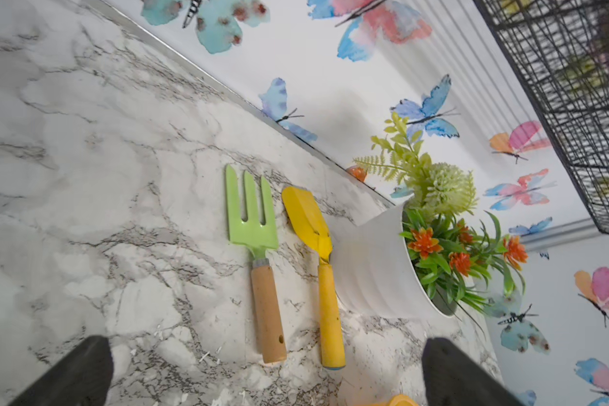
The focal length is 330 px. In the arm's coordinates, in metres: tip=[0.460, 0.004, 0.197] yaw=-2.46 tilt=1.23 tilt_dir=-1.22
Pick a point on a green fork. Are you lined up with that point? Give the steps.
Green fork: pixel (251, 233)
Going straight down, the gripper lands at: (64, 388)
Gap right in the picture ≈ 0.140 m
Gap up in the picture ≈ 0.140 m
Picture right, in the arm's axes = (cos(yaw), sin(yaw)) = (cos(-2.46), sin(-2.46)) = (-0.777, -0.630)
Picture up, in the arm's axes = (-sin(yaw), cos(yaw)) = (0.630, -0.777)
Move = gap right × picture right + gap up × picture up = 0.140 × (-0.777, -0.630) + 0.140 × (0.630, -0.777) = (-0.021, -0.197) m
Target = tip + move = (0.460, 0.004) + (-0.021, -0.197) = (0.439, -0.193) m
Length of the move = √((-0.021)² + (-0.197)²) = 0.198 m
Lined up (within 0.02 m)? 0.198 ≥ 0.02, so no
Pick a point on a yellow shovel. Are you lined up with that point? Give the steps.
Yellow shovel: pixel (303, 210)
Going straight down, the gripper lands at: (64, 388)
Gap right in the picture ≈ 0.210 m
Gap up in the picture ≈ 0.184 m
Picture right, in the arm's axes = (cos(yaw), sin(yaw)) = (cos(-2.46), sin(-2.46)) = (-0.777, -0.630)
Picture up, in the arm's axes = (-sin(yaw), cos(yaw)) = (0.630, -0.777)
Move = gap right × picture right + gap up × picture up = 0.210 × (-0.777, -0.630) + 0.184 × (0.630, -0.777) = (-0.047, -0.275) m
Target = tip + move = (0.460, 0.004) + (-0.047, -0.275) = (0.413, -0.271) m
Length of the move = √((-0.047)² + (-0.275)²) = 0.279 m
Lined up (within 0.02 m)? 0.279 ≥ 0.02, so no
